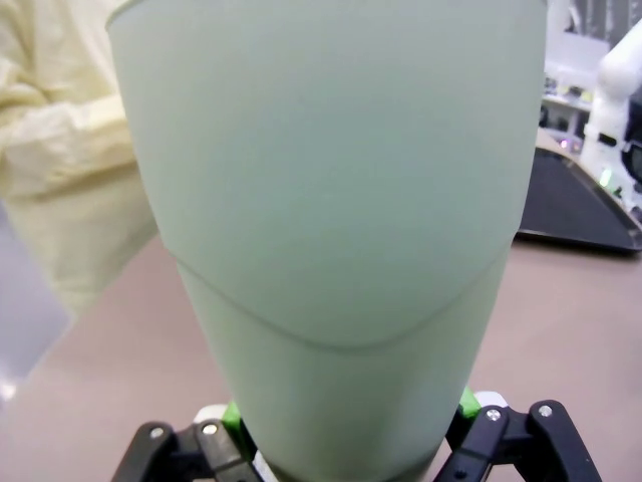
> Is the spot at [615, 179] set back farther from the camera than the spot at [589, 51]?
no
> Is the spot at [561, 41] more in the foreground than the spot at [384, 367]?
no
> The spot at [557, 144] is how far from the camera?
Estimated at 0.662 metres.
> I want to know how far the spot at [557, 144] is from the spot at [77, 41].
About 0.898 metres apart.
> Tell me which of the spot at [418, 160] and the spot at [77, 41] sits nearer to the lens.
The spot at [418, 160].
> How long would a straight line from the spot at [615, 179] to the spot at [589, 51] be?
roughly 1.589 metres
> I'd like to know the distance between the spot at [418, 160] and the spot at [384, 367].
I get 0.044 metres.
